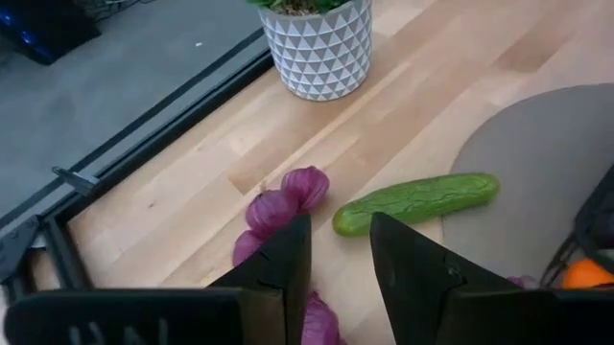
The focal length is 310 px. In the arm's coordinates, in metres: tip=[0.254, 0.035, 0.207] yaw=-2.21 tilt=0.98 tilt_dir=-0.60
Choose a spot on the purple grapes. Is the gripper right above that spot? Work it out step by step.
Purple grapes: at (289, 195)
Spot straight below the gripper: (336, 325)
Gap right in the picture ≈ -0.042 m
Gap up in the picture ≈ 0.121 m
Picture right, in the arm's axes = (cos(yaw), sin(yaw)) = (cos(-2.21), sin(-2.21)) = (-0.597, -0.803)
Picture up, in the arm's axes = (-sin(yaw), cos(yaw)) = (0.803, -0.597)
Move = gap right × picture right + gap up × picture up = -0.042 × (-0.597, -0.803) + 0.121 × (0.803, -0.597) = (0.122, -0.039) m
New position = tip + move = (0.254, 0.035) + (0.122, -0.039) = (0.376, -0.004) m
Length of the move = √(0.122² + (-0.039)²) = 0.128 m
Lined up (within 0.02 m)? 0.128 ≥ 0.02, so no
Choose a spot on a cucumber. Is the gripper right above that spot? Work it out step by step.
Cucumber: at (417, 200)
Spot straight below the gripper: (336, 325)
Gap right in the picture ≈ 0.086 m
Gap up in the picture ≈ 0.114 m
Picture right, in the arm's axes = (cos(yaw), sin(yaw)) = (cos(-2.21), sin(-2.21)) = (-0.597, -0.803)
Picture up, in the arm's axes = (-sin(yaw), cos(yaw)) = (0.803, -0.597)
Move = gap right × picture right + gap up × picture up = 0.086 × (-0.597, -0.803) + 0.114 × (0.803, -0.597) = (0.040, -0.137) m
New position = tip + move = (0.254, 0.035) + (0.040, -0.137) = (0.294, -0.102) m
Length of the move = √(0.040² + (-0.137)²) = 0.143 m
Lined up (within 0.02 m)? 0.143 ≥ 0.02, so no
